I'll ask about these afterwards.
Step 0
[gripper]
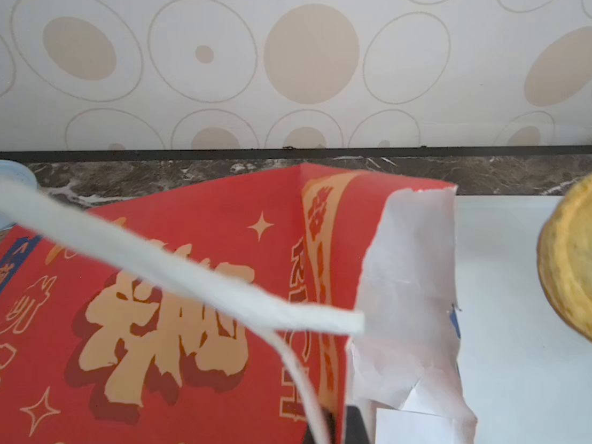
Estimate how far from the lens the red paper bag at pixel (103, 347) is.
about 16.7 centimetres
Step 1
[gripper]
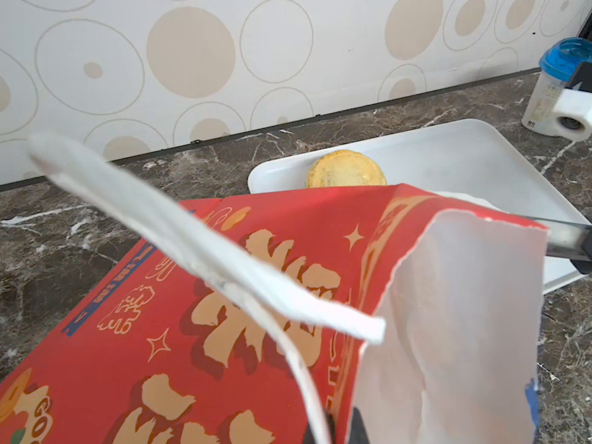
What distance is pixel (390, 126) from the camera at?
about 54.0 centimetres
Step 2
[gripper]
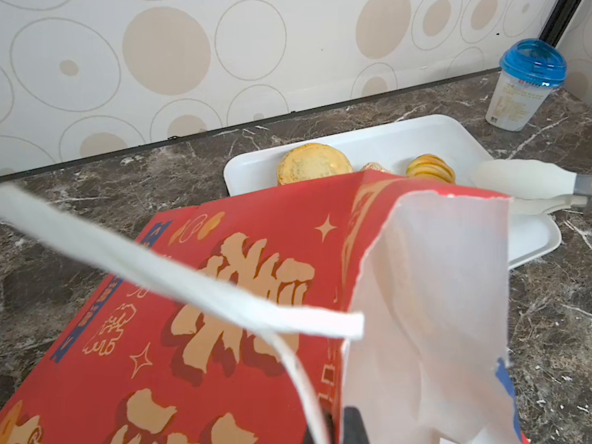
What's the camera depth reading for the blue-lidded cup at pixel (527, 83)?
about 50.5 centimetres
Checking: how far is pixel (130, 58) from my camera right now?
about 46.9 centimetres
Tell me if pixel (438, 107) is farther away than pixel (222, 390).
yes
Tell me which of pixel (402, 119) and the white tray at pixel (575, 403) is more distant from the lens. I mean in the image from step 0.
pixel (402, 119)
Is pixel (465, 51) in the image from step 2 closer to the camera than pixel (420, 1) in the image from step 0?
no
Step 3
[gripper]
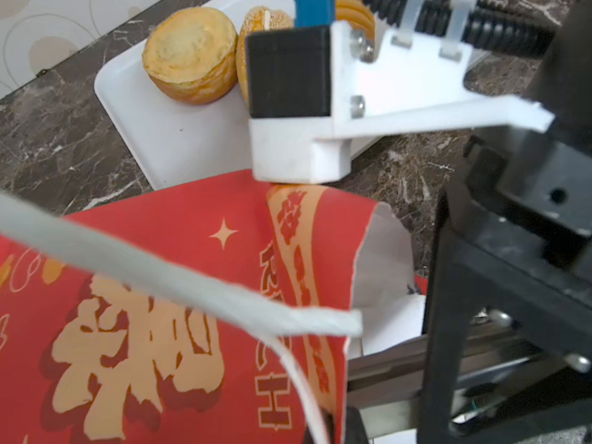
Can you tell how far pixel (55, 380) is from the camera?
about 16.9 centimetres
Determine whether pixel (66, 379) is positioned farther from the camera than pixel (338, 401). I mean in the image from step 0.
yes
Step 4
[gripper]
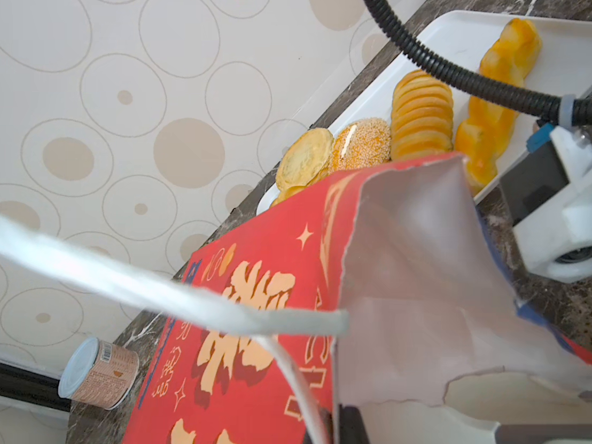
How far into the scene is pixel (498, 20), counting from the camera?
about 40.6 centimetres
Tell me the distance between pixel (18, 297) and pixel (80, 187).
about 18.8 centimetres
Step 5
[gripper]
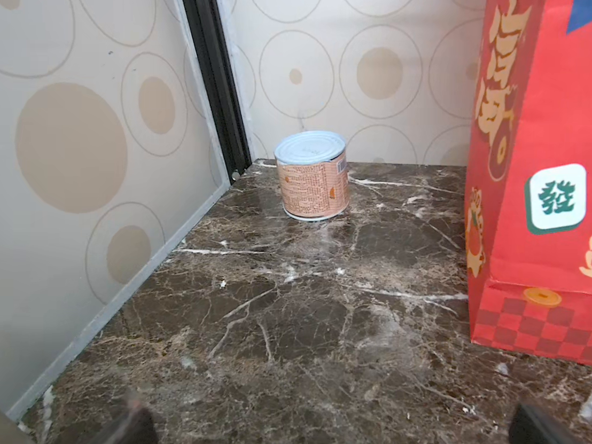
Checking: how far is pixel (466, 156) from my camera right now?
about 45.1 centimetres
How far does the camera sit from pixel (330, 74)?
about 46.4 centimetres
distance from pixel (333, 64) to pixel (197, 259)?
about 28.2 centimetres
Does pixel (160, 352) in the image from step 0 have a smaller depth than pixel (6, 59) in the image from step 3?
yes
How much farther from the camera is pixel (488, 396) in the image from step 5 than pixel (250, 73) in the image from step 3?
8.5 centimetres
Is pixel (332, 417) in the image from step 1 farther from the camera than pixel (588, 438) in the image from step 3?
no
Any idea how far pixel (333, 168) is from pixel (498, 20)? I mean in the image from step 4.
about 26.5 centimetres
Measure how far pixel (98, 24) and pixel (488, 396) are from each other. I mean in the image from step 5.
about 42.4 centimetres
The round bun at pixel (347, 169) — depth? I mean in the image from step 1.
about 40.0 centimetres
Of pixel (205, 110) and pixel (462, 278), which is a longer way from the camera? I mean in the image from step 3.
pixel (205, 110)
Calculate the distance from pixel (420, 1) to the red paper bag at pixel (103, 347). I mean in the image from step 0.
about 38.9 centimetres
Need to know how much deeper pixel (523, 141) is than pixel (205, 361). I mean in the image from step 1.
about 37.5 centimetres
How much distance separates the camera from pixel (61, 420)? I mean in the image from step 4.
about 64.7 centimetres
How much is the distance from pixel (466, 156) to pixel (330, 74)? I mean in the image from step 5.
about 20.4 centimetres
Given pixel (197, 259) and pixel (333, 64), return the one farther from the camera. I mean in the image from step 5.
pixel (333, 64)
